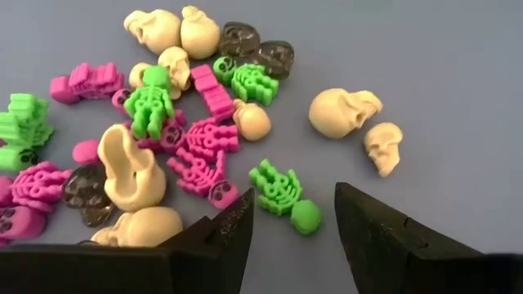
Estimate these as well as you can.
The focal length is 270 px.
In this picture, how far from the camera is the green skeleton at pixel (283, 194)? Approximately 106 mm.
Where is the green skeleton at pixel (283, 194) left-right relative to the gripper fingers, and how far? 2 mm to the left, roughly.
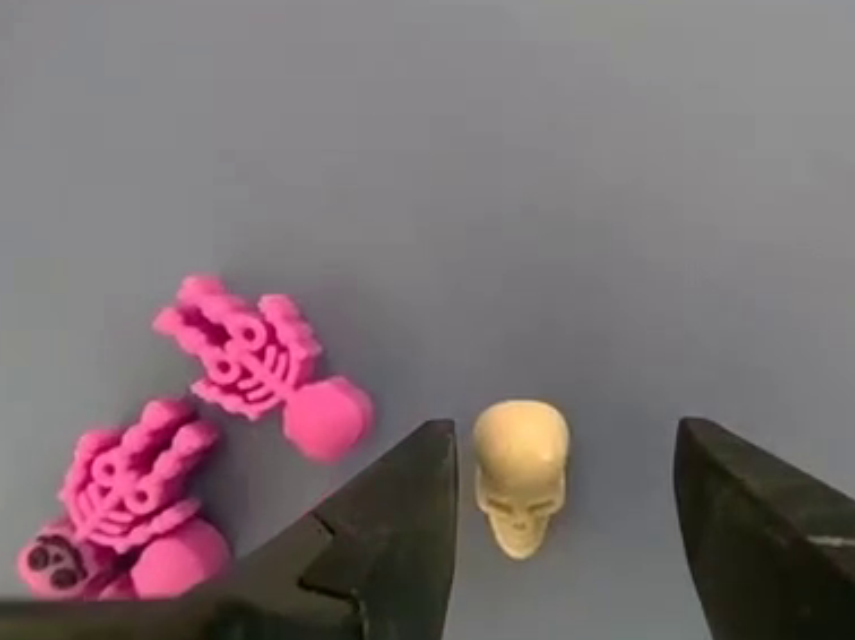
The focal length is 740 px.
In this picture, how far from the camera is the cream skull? Approximately 108 mm.
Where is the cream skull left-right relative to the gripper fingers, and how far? 7 mm to the left, roughly.
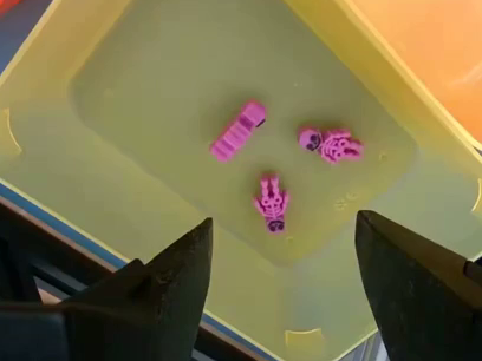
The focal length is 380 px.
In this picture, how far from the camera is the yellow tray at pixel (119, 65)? Approximately 187 mm.
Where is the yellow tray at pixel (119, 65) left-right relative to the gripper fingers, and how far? 69 mm to the left, roughly.
